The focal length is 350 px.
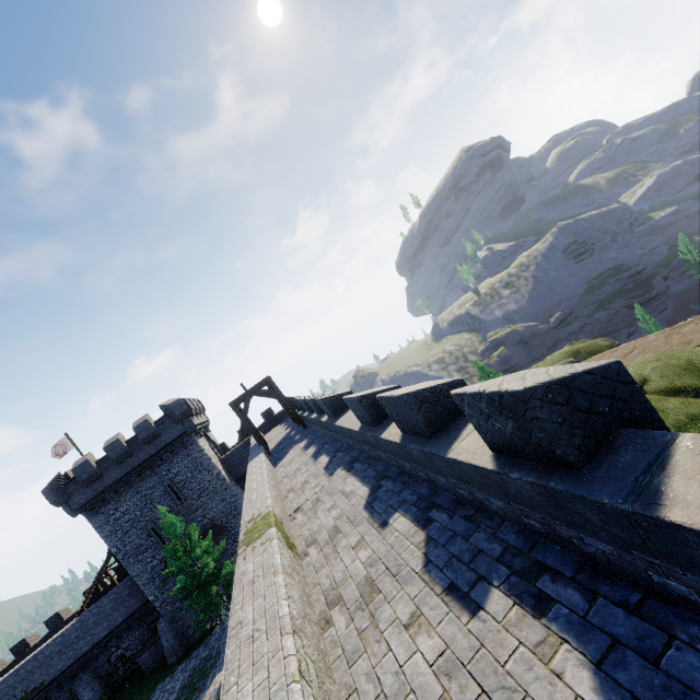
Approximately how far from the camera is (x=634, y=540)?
114 inches

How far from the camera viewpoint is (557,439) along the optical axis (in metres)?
3.41

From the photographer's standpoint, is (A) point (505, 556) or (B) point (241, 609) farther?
(B) point (241, 609)

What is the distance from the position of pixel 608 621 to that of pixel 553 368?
252 centimetres

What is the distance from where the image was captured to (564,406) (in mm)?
3457

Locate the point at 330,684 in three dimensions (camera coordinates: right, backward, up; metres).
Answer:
(-0.23, -4.19, -4.00)

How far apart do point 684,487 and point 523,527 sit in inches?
95.0

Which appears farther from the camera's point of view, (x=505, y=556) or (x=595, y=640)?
(x=505, y=556)

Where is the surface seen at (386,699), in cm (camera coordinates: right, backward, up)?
(40, -382, -382)

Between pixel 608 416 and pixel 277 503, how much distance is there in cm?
925

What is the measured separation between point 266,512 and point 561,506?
731 cm

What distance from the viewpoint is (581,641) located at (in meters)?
3.14

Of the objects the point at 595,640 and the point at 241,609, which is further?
the point at 241,609

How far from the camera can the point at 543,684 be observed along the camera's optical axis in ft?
9.98

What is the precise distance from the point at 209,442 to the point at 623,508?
1535 inches

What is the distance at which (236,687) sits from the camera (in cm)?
388

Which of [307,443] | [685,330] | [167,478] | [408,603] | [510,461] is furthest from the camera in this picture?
[685,330]

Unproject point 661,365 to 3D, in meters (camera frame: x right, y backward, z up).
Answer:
(22.78, -25.62, -1.16)

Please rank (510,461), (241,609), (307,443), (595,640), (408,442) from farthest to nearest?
(307,443), (408,442), (241,609), (510,461), (595,640)

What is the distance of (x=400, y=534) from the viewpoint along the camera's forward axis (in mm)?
6297

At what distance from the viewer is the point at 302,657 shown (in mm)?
3938

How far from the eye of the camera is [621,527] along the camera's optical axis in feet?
9.64

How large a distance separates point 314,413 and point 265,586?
1329 cm
